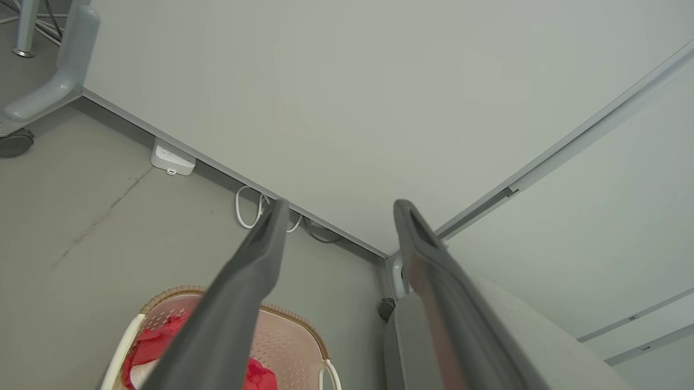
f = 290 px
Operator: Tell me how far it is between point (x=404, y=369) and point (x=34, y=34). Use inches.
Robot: 46.4 in
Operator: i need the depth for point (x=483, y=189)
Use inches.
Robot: 30.9 in
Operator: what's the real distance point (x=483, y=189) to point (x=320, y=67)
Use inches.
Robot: 21.1 in
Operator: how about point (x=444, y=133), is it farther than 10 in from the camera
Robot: yep
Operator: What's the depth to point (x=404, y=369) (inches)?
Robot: 23.8 in
